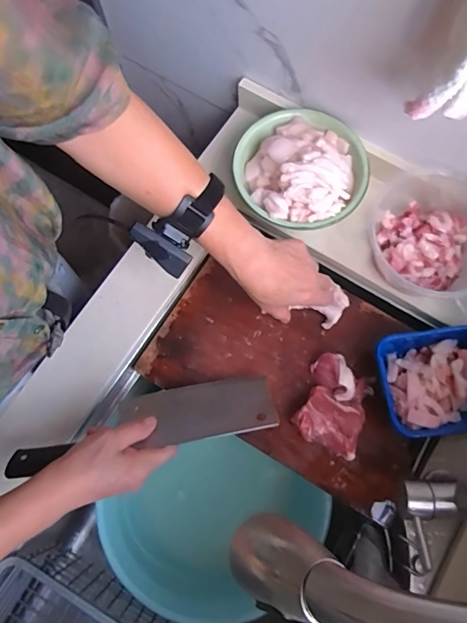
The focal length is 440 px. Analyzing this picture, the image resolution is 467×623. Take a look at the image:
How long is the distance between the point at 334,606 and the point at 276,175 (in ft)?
1.574

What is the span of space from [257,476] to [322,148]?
0.535 metres

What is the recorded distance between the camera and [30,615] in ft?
2.074

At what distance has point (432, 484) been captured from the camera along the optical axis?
1.460ft

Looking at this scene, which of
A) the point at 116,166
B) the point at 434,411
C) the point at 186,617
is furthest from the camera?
the point at 186,617

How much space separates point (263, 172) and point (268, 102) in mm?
128

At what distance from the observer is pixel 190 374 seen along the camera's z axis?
0.572 meters

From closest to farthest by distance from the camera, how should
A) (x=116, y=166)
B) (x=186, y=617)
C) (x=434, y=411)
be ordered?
1. (x=116, y=166)
2. (x=434, y=411)
3. (x=186, y=617)

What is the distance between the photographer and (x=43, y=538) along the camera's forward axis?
65.5 cm

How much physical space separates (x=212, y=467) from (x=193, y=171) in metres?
0.510

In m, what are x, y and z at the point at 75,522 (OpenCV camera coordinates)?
(-0.255, 0.343, 0.713)

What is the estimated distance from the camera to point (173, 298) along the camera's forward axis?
1.982ft

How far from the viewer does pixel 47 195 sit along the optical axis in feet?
1.236

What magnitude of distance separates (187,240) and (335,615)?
35.8cm

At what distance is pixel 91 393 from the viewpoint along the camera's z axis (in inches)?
22.18

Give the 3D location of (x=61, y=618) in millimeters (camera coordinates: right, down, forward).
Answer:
(-246, 441, 630)

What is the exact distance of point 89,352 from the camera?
575 millimetres

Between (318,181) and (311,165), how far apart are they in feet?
0.069

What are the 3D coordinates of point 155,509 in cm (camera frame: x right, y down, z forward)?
(-12.0, 30.7, 67.4)

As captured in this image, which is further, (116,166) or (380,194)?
(380,194)

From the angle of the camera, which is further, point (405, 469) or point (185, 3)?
point (185, 3)

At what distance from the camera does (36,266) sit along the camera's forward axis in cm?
35.1

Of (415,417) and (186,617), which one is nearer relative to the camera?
(415,417)
